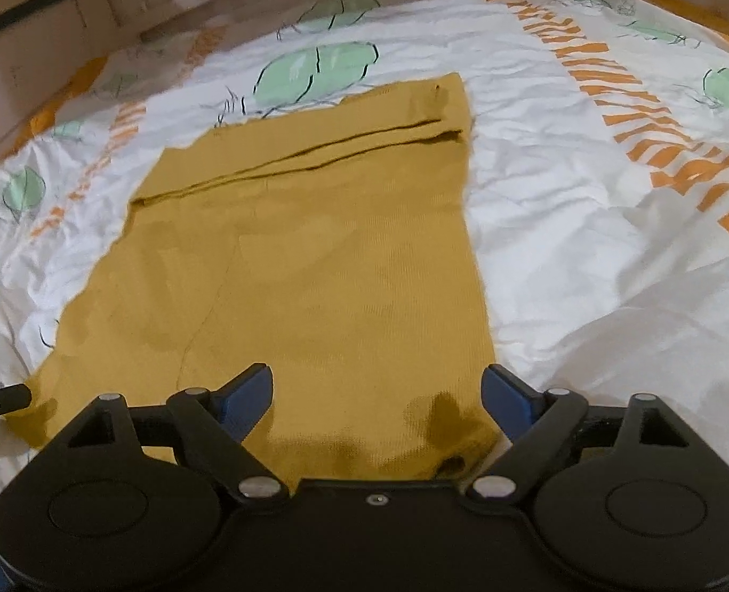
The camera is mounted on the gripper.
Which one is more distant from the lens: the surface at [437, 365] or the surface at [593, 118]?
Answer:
surface at [593, 118]
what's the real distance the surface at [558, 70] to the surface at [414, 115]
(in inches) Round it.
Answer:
9
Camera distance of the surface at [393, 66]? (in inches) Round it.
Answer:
20
